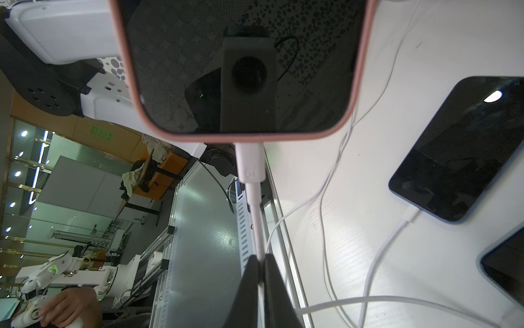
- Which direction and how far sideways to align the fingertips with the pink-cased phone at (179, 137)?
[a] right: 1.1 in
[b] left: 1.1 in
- b
